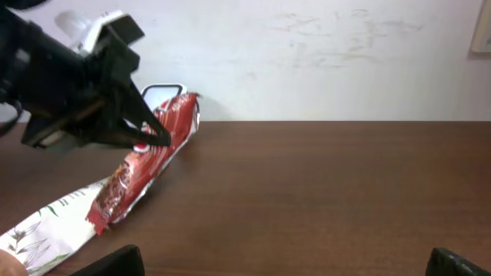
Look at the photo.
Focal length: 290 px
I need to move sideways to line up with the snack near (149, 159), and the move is 16 cm left.
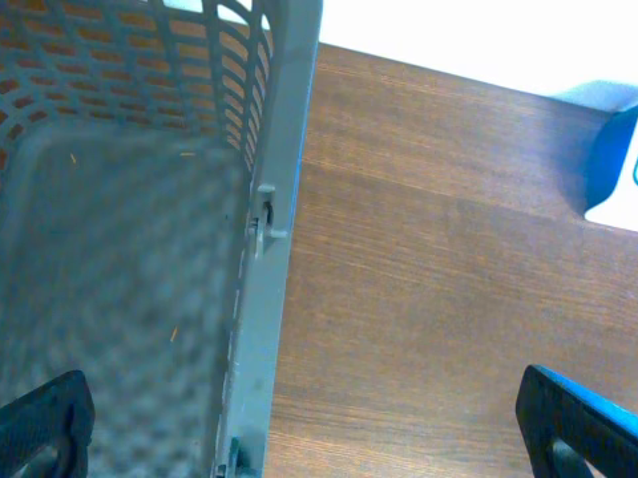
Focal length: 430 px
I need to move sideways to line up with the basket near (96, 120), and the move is 22 cm left.
